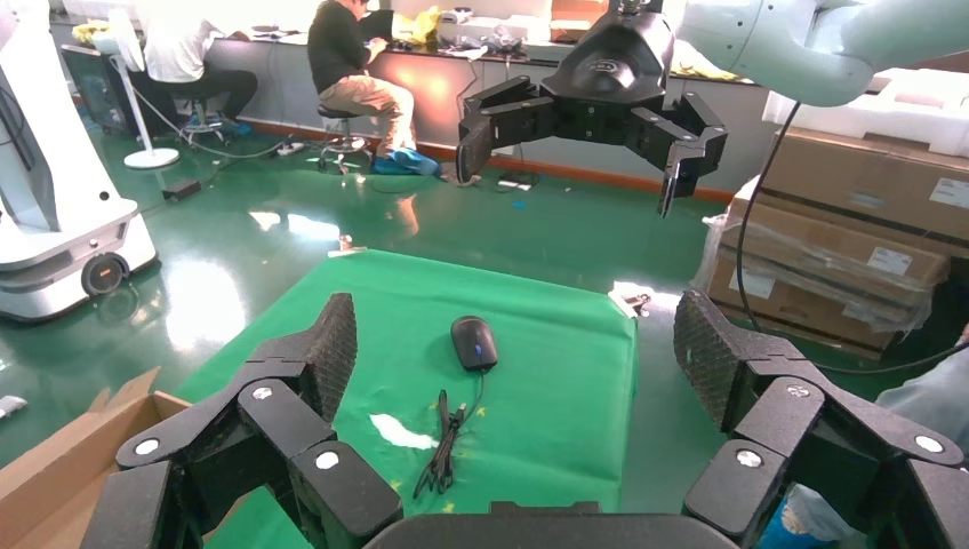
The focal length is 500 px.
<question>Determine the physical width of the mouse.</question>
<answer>2.3 inches.</answer>
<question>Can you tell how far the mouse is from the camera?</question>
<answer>28.2 inches.</answer>
